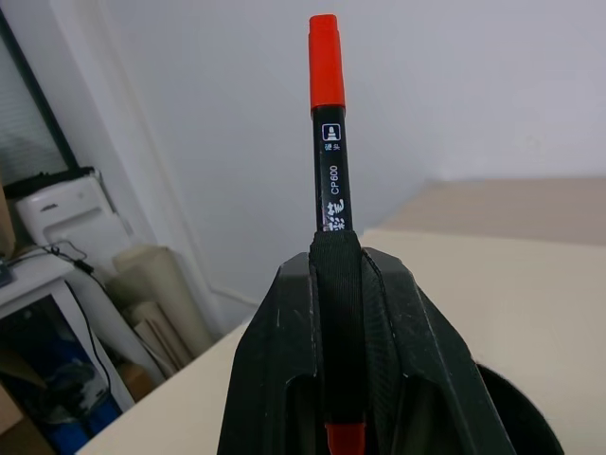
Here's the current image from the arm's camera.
- Give me the range from the camera to the marker @ (x=327, y=142).
[A] 5.9 cm
[B] 1.6 cm
[C] 11.3 cm
[D] 3.0 cm
- [C]
- what depth is the spot at (x=131, y=106) at
[A] 237.4 cm
[B] 112.5 cm
- [B]
- As seen in the photo, which lies farther from the camera: the spot at (x=124, y=147) or the spot at (x=325, y=242)?
[A] the spot at (x=124, y=147)
[B] the spot at (x=325, y=242)
- [A]
- Which one is closer up, the spot at (x=124, y=334) or the spot at (x=388, y=325)?
[A] the spot at (x=124, y=334)
[B] the spot at (x=388, y=325)
- [B]
- How far would I have to move to get from the marker @ (x=327, y=142) to the spot at (x=124, y=334) in a straight line?
[A] 68.7 cm
[B] 178.5 cm
[C] 287.8 cm
[D] 110.8 cm
- [D]
- i need the depth for the spot at (x=92, y=23)
[A] 102.7 cm
[B] 189.7 cm
[C] 55.6 cm
- [A]
- Tell me the distance between the spot at (x=124, y=147) and the spot at (x=388, y=325).
[A] 122.8 cm
[B] 353.2 cm
[C] 208.3 cm
[D] 72.4 cm
- [A]
- Depth reading at the spot at (x=105, y=299)?
[A] 22.1 cm
[B] 47.2 cm
[C] 100.5 cm
- [C]
